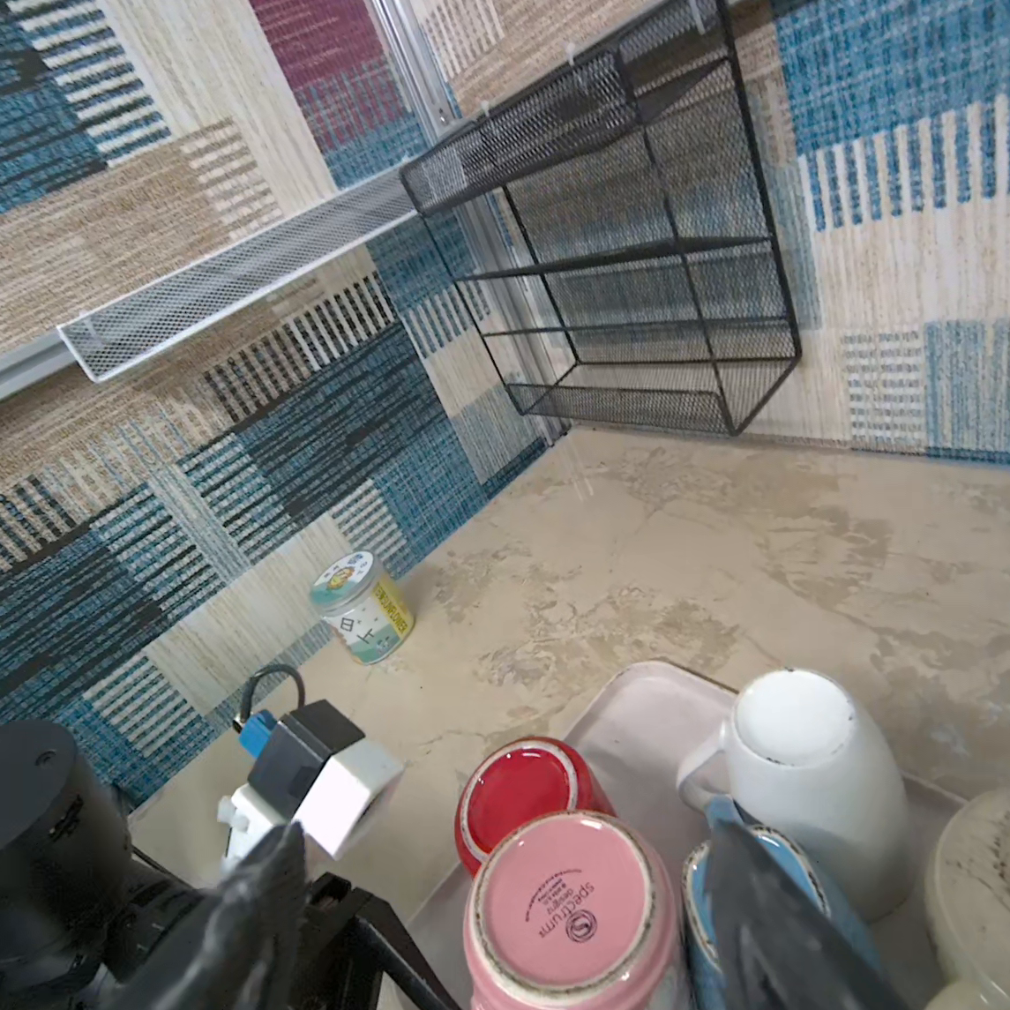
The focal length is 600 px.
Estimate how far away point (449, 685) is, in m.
0.567
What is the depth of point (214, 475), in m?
0.695
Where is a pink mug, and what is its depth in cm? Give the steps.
Location: (572, 938)
Endpoints: (465, 935), (679, 935)
Size in the image = 679 − 465 = 214 px
Physical size ≈ 7.8 cm
Depth = focal length × physical size / size in the image = 600 × 7.8 / 214 = 21.9 cm
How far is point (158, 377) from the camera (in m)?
0.647
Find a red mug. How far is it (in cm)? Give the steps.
Location: (531, 781)
Endpoints: (455, 825), (589, 767)
Size in the image = √((589 − 455)² + (825 − 767)²) = 146 px
Physical size ≈ 8.2 cm
Depth = focal length × physical size / size in the image = 600 × 8.2 / 146 = 33.7 cm
